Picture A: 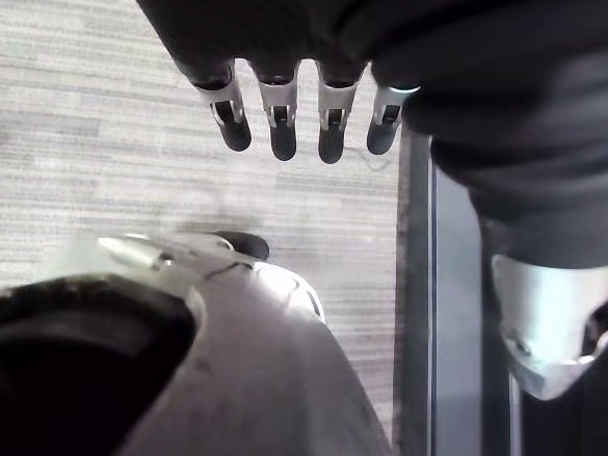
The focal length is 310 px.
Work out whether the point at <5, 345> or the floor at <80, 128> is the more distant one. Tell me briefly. The floor at <80, 128> is further.
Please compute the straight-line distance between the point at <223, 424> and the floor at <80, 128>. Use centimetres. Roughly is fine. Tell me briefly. The distance is about 60 cm.
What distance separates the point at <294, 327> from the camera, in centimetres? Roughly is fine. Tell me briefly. The depth is 15 cm.
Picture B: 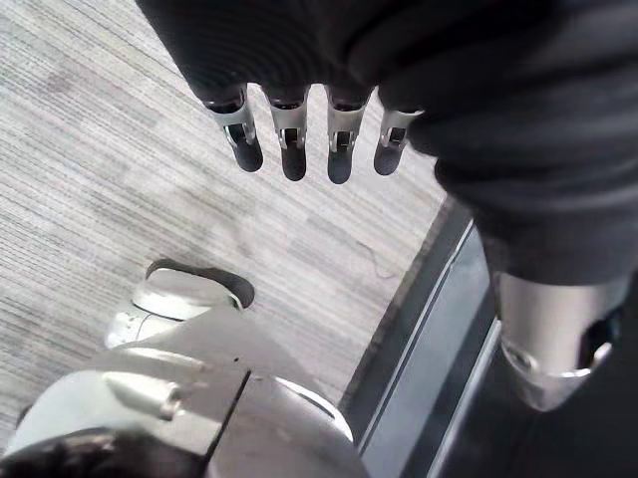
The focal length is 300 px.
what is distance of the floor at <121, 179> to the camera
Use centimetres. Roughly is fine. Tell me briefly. Approximately 49 cm.
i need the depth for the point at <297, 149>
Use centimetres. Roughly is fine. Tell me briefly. Roughly 16 cm.
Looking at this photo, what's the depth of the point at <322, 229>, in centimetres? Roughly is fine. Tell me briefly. The point at <322, 229> sits about 59 cm away.
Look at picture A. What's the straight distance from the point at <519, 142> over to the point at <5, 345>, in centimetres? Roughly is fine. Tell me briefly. Looks like 15 cm.
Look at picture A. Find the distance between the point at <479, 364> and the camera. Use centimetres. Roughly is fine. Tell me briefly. It's 52 cm away.
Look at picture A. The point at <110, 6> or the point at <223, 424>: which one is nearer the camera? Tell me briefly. the point at <223, 424>
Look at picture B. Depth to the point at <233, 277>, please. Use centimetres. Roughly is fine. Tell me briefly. Roughly 55 cm.
